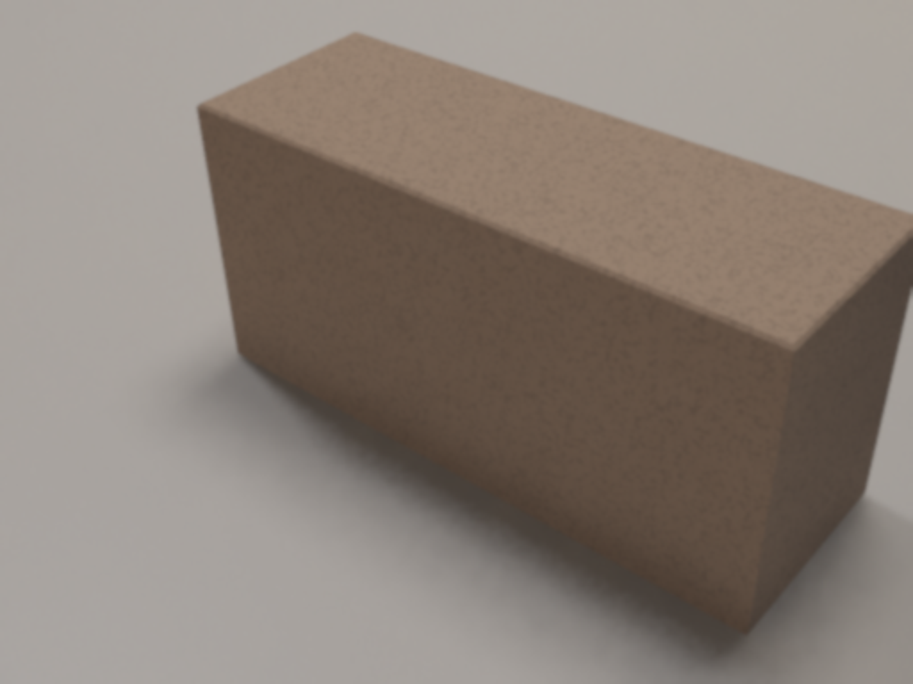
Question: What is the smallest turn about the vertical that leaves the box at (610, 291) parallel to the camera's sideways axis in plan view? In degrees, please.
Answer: 40

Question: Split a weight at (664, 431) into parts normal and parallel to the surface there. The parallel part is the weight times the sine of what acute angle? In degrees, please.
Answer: 90

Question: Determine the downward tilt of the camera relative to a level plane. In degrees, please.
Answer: 37

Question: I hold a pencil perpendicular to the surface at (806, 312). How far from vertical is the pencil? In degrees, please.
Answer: 0

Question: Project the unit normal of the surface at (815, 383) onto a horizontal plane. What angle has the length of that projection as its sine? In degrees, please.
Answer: 90

